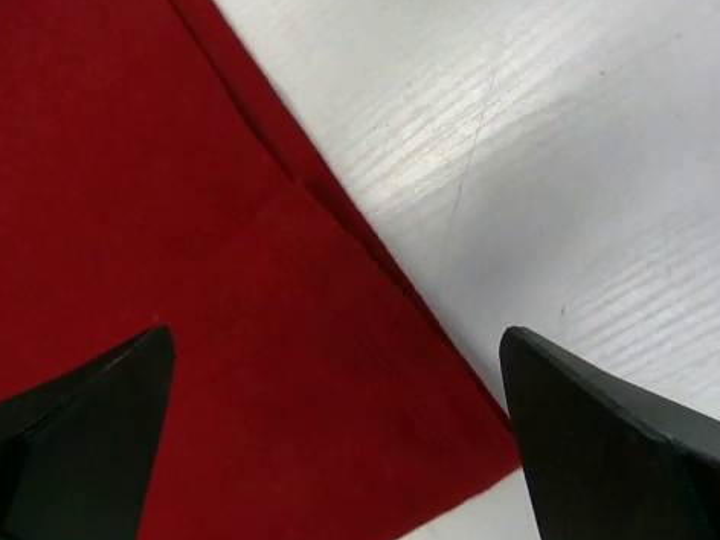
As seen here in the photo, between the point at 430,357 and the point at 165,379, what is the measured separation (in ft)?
0.292

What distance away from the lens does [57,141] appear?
0.216m

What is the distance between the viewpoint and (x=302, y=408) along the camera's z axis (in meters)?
0.209

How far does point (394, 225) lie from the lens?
0.640ft

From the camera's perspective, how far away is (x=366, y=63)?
19.0cm

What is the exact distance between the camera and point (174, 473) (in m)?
0.223

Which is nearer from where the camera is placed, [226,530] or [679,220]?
[679,220]

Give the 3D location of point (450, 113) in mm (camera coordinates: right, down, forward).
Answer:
(28, -48, 187)

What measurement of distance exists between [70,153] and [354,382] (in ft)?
0.433

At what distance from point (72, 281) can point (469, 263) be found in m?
0.147

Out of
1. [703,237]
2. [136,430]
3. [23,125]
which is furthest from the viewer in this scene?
[23,125]

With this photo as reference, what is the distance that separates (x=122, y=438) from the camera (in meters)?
0.114

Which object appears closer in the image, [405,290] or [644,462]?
[644,462]

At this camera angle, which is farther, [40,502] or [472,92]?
[472,92]

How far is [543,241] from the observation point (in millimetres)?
186

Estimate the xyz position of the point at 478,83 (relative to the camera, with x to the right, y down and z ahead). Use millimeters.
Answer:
(36, -57, 184)

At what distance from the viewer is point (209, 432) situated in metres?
0.218

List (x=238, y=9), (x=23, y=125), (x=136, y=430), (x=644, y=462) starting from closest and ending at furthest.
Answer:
(x=644, y=462) < (x=136, y=430) < (x=238, y=9) < (x=23, y=125)

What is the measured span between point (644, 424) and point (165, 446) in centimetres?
18.2

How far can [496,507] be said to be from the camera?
7.86 inches

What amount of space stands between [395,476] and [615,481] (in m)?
0.124

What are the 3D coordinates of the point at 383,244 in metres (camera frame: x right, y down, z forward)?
(0.008, -0.008, 0.196)

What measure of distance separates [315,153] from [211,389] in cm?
9.2
